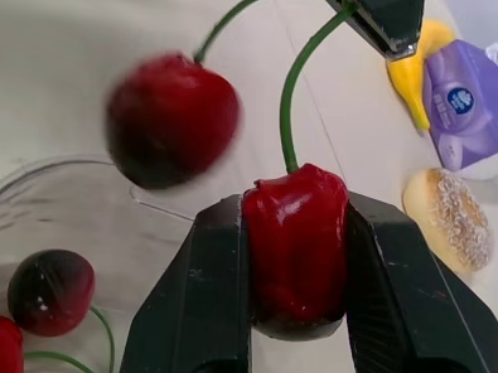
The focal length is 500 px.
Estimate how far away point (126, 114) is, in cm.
9.5
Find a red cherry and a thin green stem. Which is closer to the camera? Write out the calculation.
Red cherry: at (174, 111), depth ≈ 9.1 cm
Thin green stem: at (78, 364), depth ≈ 18.8 cm
Comparison: 9.1 < 18.8
Answer: red cherry
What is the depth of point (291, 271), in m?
0.081
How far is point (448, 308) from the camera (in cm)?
6.4
